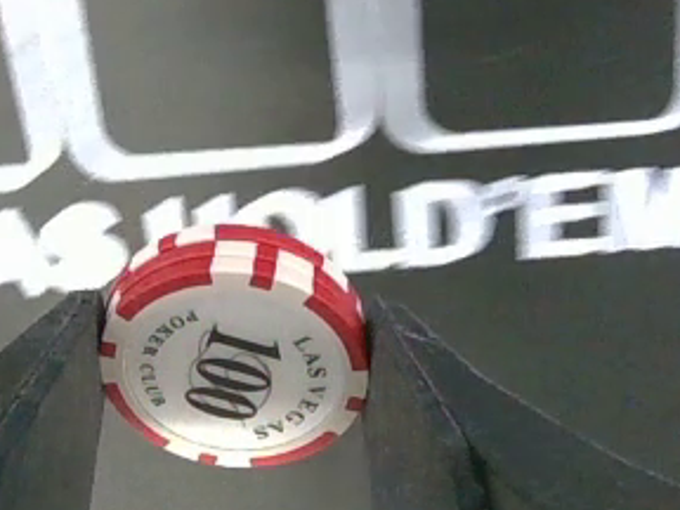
Identify the one closer to the camera: point column 312, row 166 or point column 206, row 284.
Point column 206, row 284 is closer.
For this image, determine the depth of point column 251, row 348. Answer in centimetres.
I'd estimate 13.2cm.
Not the pixel distance, the real one: how far is point column 312, row 166 from point column 206, row 284 in centimetres?
approx 10.9cm
Which is at a greater distance from the camera, point column 105, row 317 or point column 515, row 95?
Probably point column 515, row 95.
